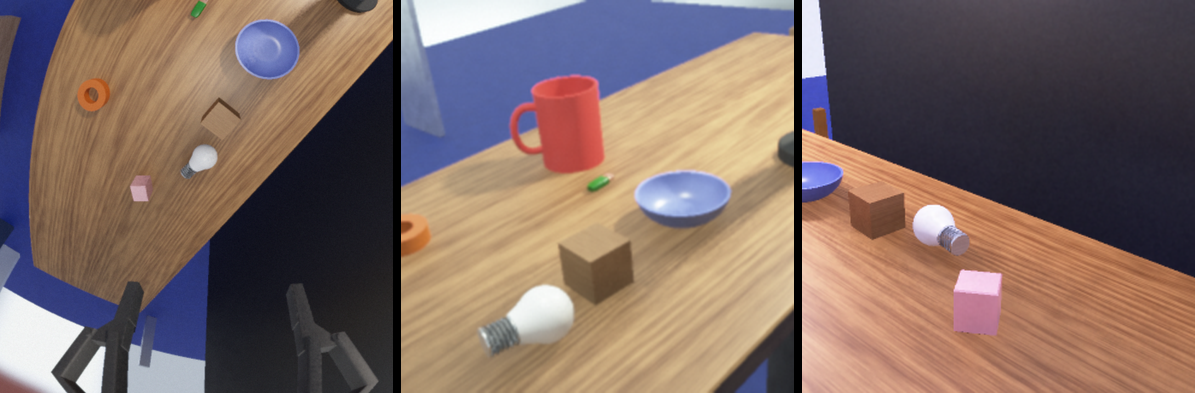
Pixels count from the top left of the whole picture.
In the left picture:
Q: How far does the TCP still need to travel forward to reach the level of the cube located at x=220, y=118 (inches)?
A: 11.6
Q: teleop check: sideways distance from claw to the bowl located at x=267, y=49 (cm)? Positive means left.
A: -7.6
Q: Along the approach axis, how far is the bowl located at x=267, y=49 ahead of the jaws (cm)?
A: 33.9
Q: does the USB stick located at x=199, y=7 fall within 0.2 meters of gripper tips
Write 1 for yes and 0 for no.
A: 0
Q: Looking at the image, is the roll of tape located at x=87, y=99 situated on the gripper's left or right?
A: left
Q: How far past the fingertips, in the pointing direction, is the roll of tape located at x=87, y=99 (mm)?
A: 327
